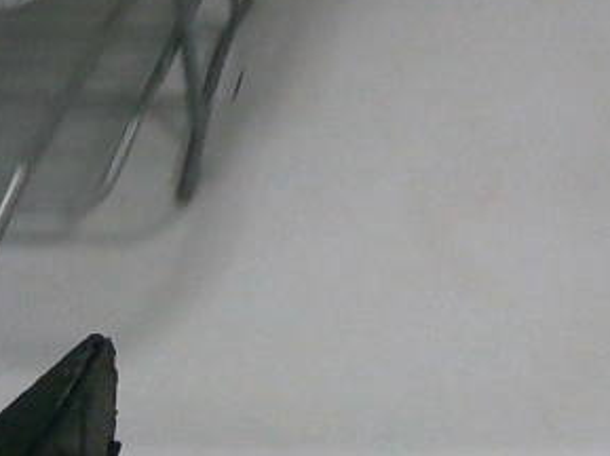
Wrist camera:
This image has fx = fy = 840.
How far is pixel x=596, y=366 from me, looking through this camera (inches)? About 16.1 in
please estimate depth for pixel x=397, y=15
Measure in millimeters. About 688 mm
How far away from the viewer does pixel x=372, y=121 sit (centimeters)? About 57.5 cm
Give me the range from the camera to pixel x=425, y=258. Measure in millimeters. About 473 mm
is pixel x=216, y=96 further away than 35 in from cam No
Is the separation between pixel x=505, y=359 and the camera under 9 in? No
